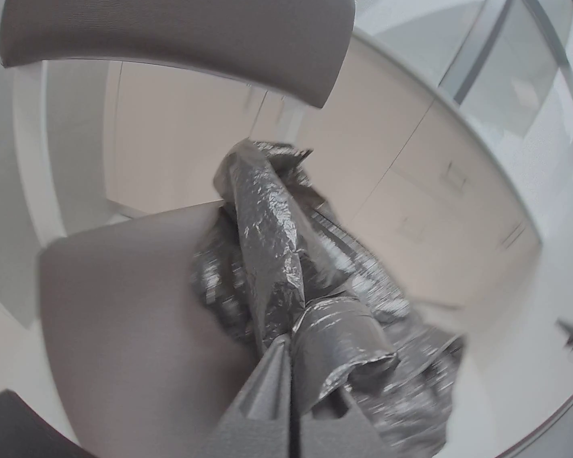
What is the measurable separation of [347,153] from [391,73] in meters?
0.23

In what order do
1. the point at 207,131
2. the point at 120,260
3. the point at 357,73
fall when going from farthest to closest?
the point at 207,131 → the point at 357,73 → the point at 120,260

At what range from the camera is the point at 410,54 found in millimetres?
748

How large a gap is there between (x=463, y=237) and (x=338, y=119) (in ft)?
2.32

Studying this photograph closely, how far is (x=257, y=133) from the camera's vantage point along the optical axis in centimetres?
48.3

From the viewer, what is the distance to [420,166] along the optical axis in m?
0.53

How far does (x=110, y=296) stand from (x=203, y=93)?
0.47 m

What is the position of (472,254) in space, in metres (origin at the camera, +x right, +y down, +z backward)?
(0.860, 0.116, -0.755)

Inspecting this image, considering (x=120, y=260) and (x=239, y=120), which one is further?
(x=239, y=120)

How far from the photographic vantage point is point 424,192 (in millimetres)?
577

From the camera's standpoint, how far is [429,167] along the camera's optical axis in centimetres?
52.7

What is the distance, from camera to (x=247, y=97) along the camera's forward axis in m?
0.43

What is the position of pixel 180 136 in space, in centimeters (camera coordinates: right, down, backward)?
(-27.0, -23.6, -47.3)

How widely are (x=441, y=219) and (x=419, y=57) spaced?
2.802 ft

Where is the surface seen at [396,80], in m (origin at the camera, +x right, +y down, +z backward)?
(0.259, -0.355, -0.398)

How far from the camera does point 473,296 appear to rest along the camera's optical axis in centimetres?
98.7

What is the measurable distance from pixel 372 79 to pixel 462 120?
300mm

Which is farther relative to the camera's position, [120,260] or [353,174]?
[353,174]

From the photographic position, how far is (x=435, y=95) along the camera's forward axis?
15.89 inches

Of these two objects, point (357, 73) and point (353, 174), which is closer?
point (357, 73)

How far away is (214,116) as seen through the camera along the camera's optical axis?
45.1 cm

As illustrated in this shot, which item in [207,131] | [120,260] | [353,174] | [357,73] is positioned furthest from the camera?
[353,174]

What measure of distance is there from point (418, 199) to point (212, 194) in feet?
2.08
